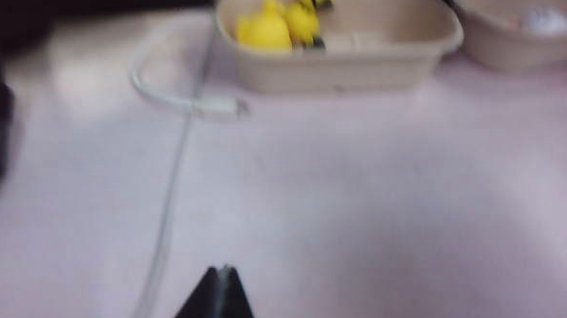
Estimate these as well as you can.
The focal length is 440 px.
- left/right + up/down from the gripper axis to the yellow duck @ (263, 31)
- Move 5 millimetres right and 26 millimetres down.
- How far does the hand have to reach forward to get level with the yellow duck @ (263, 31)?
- That'd be 239 millimetres.
